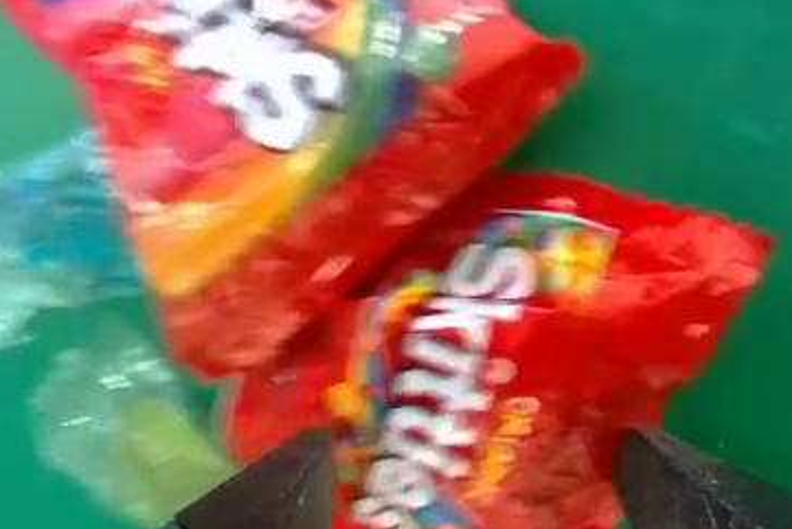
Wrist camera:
**Question:** To point directly at the red packet at (490, 404), which way does the arm need to shift in the wrist camera view, upward or downward?
**Answer:** up

**Question:** Which side of the fingers is the red packet at (490, 404) on, and how far over? Give it in meters.
**Answer:** left 0.002 m

**Question:** How far from the camera would you say the red packet at (490, 404) is? Give it in meters.
**Answer:** around 0.102 m

